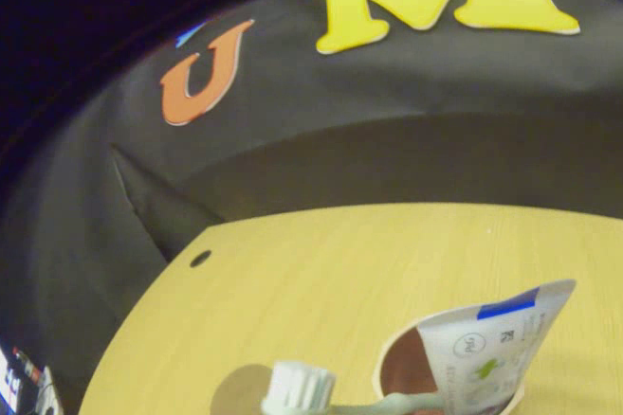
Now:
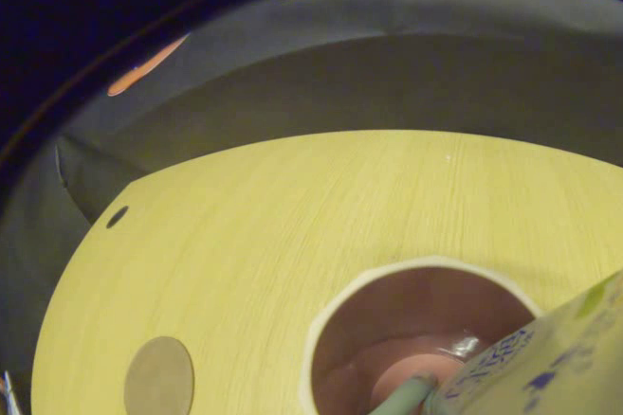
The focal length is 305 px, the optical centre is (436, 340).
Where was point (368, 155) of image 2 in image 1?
[424, 229]
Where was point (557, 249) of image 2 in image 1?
[576, 306]
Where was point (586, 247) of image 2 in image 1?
[602, 302]
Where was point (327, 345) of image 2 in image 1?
[393, 367]
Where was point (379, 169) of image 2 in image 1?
[434, 241]
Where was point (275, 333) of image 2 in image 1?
[352, 369]
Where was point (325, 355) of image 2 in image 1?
[392, 375]
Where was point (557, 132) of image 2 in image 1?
[580, 198]
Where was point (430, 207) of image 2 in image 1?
[475, 275]
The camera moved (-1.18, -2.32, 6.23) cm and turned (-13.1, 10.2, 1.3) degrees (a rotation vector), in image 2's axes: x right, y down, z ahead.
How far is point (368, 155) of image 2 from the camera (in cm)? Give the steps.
In image 1: (424, 229)
Lens distortion: too large to triangulate
Depth by eye: about 29.2 cm
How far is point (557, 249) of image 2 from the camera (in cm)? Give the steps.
In image 1: (576, 306)
Lens distortion: too large to triangulate
Depth by eye: about 24.3 cm
